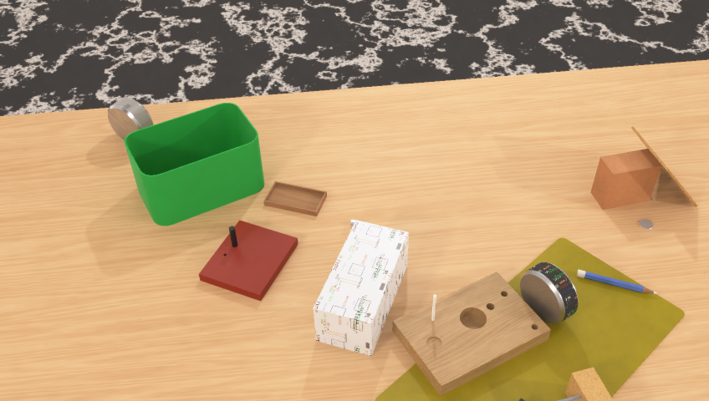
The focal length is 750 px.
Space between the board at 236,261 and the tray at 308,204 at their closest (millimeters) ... 58mm
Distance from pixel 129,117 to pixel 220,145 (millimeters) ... 167mm
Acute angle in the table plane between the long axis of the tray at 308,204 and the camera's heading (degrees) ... 72°
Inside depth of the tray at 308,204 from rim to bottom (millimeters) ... 8mm
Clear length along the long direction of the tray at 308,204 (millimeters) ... 89mm
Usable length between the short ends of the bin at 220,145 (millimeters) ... 195mm
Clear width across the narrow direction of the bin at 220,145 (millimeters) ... 122mm
